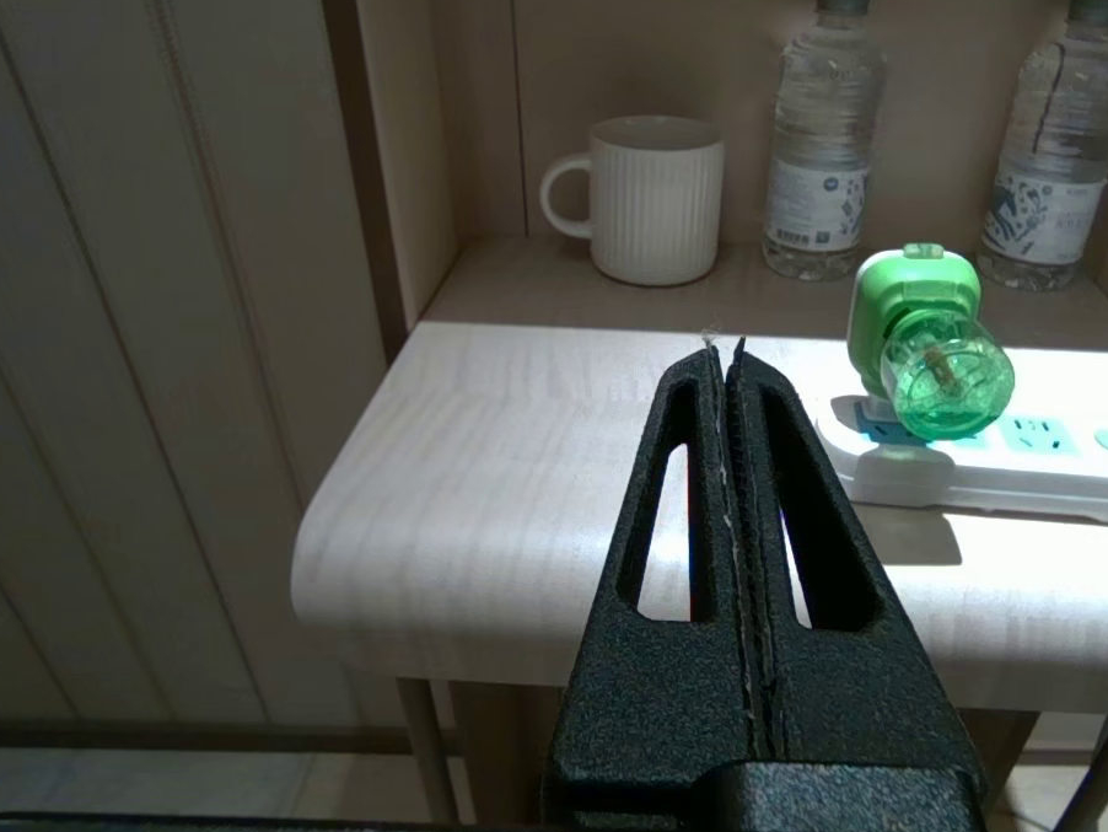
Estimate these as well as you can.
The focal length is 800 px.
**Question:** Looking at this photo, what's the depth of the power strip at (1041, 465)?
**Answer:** approx. 34.6cm

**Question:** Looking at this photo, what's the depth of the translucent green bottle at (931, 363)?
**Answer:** approx. 30.2cm

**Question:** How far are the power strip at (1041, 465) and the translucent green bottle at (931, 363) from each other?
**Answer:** approx. 8.7cm

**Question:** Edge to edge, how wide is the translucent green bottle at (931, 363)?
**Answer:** approx. 5.3cm

